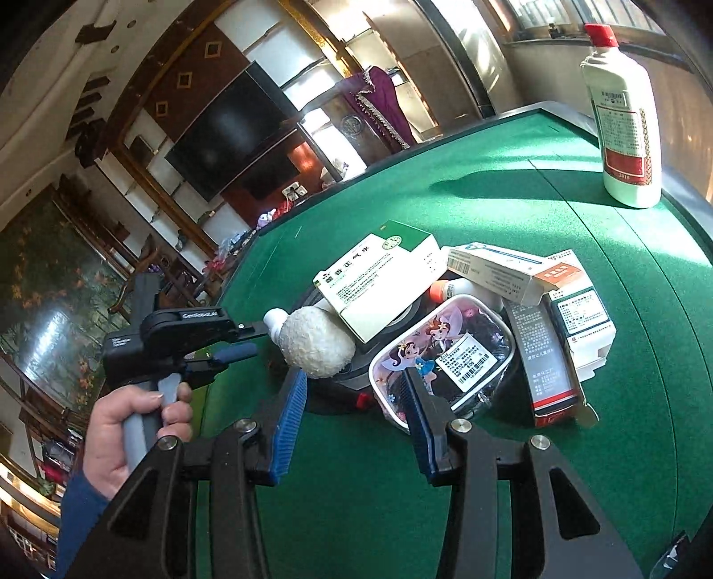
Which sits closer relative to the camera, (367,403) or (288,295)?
(367,403)

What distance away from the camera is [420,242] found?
0.701 feet

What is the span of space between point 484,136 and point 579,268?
0.418 metres

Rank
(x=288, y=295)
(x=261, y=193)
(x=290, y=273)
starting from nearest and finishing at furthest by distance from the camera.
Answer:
(x=288, y=295)
(x=290, y=273)
(x=261, y=193)

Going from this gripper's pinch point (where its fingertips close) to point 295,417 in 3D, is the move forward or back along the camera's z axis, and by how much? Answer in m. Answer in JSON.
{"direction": "back", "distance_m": 0.035}

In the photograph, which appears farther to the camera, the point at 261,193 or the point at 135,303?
the point at 261,193

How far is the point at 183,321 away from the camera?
7.60 inches

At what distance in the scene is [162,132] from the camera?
178.9cm

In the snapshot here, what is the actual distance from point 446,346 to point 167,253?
11.039 feet

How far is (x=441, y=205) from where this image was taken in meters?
0.341

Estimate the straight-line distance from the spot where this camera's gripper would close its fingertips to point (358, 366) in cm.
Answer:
12.1

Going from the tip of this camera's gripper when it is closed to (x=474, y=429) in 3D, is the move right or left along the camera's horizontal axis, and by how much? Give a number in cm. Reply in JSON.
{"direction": "right", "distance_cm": 3.6}

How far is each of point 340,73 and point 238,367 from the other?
6.866 ft

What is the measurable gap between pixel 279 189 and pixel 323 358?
2.419m

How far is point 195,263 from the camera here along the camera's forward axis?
9.246 ft

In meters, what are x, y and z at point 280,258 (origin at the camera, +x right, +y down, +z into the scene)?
(-0.149, -0.089, 0.543)

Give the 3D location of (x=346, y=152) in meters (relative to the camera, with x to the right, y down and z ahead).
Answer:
(-0.051, -1.219, 2.002)

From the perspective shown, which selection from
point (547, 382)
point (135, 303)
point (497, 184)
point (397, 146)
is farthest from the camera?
point (397, 146)

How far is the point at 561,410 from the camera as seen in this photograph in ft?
0.359

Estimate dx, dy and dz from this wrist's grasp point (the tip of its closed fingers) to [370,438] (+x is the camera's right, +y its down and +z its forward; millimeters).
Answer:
(12, 69, 65)

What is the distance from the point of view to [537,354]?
0.135 m

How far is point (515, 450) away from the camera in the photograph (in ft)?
0.213

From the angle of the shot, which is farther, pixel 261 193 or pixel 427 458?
pixel 261 193

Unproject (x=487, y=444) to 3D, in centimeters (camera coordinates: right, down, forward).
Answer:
(3.9, 4.1, 6.4)

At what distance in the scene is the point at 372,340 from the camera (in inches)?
10.14

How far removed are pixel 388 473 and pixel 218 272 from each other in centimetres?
274.9

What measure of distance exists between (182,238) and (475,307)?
323.7 cm
